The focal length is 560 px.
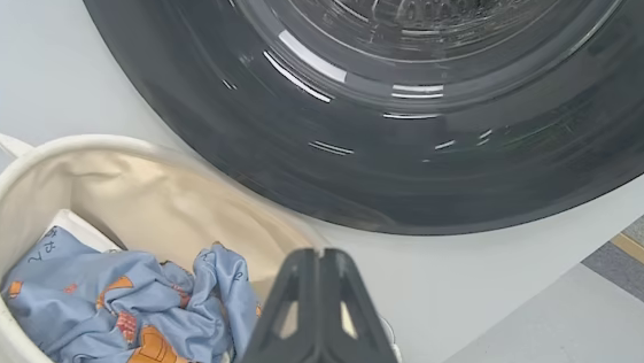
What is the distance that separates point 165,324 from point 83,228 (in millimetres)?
180

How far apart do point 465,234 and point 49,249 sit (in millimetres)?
371

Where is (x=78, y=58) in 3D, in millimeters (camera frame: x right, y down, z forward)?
(-214, -107, 515)

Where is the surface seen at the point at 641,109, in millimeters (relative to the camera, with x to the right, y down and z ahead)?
(232, -51, 404)

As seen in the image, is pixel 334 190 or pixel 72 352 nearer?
pixel 72 352

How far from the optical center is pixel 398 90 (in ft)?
1.64

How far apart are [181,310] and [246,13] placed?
0.25 metres

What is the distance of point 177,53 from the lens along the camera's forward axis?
0.46 metres

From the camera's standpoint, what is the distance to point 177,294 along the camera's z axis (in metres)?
0.41

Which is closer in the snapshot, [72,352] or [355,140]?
[72,352]

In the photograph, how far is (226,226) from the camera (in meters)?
0.56

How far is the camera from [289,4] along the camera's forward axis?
49.4 centimetres

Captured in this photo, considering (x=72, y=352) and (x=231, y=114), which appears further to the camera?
(x=231, y=114)

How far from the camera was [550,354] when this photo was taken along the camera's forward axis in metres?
1.01

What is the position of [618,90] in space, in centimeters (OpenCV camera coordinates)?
(21.5, -6.5, 40.6)

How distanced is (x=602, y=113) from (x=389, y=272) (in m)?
0.26

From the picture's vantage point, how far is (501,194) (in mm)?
466

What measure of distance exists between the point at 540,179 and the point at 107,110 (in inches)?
15.40

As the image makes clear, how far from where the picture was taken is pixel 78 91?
533 mm

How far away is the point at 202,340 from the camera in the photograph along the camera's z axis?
402 millimetres

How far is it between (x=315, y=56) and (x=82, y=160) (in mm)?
220
